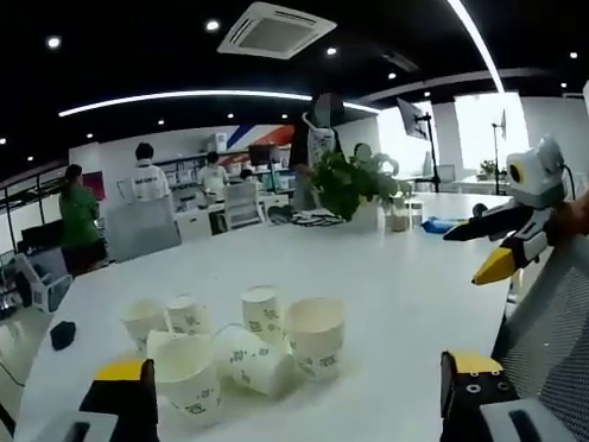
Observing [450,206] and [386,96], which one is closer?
[450,206]

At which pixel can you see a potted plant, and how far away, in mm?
[352,181], 829 mm

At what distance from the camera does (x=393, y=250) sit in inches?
25.95

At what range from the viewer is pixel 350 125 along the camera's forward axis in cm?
662.9

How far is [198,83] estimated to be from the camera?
3.398 m

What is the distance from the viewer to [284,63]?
3.488 m

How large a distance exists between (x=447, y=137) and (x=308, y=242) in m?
5.521

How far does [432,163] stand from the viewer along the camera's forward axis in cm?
205.3

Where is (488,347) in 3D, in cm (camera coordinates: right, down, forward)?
(25.6, 15.9, 22.4)

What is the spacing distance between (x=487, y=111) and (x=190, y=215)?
581.0 cm

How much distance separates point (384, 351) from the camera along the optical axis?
282 millimetres

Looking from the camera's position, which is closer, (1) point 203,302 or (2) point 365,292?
(2) point 365,292

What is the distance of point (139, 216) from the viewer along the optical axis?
138.9 cm

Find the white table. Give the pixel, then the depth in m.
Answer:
(385, 301), 0.409 m

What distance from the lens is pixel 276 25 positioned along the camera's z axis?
190.3 cm

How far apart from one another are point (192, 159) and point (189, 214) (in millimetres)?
2656

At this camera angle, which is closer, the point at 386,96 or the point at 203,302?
the point at 203,302

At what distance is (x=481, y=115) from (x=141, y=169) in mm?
5986

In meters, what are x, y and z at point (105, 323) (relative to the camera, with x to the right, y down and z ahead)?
(-0.432, 0.221, 0.413)
